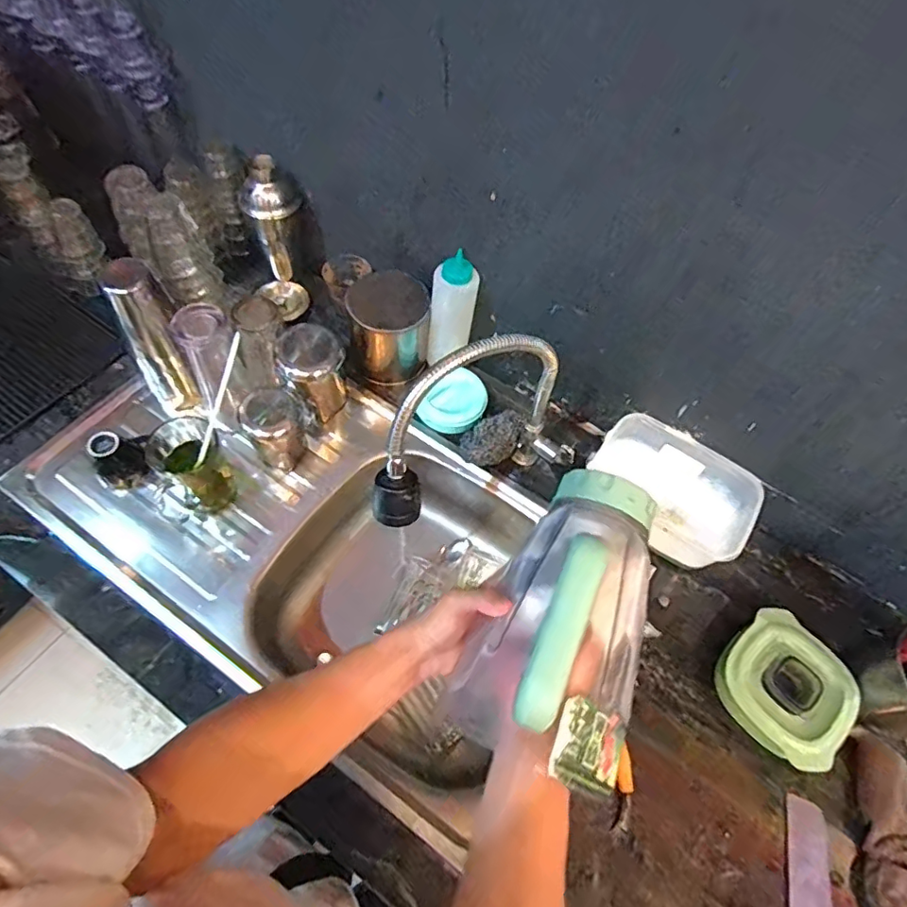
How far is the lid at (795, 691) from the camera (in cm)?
62.3
